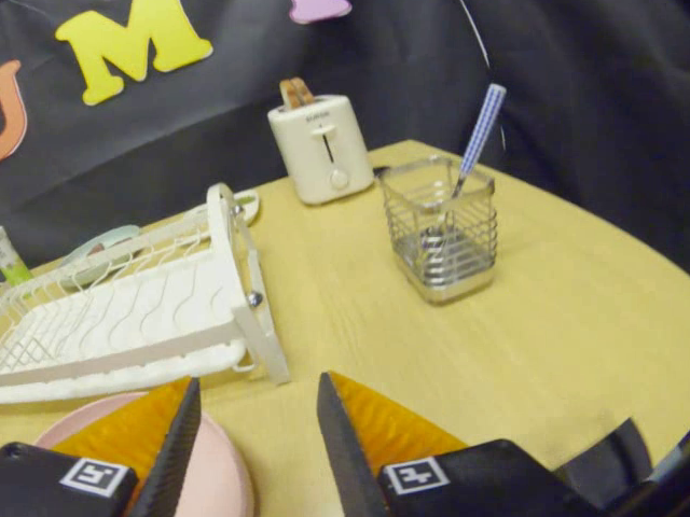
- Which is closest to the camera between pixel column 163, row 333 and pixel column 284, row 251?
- pixel column 163, row 333
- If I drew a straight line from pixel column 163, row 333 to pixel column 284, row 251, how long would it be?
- roughly 0.198 meters
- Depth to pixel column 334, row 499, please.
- roughly 0.153 meters
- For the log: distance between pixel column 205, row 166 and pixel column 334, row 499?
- roughly 0.770 meters
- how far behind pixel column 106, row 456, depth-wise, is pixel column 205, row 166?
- roughly 0.660 meters
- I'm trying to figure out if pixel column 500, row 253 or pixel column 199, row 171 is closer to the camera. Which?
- pixel column 500, row 253
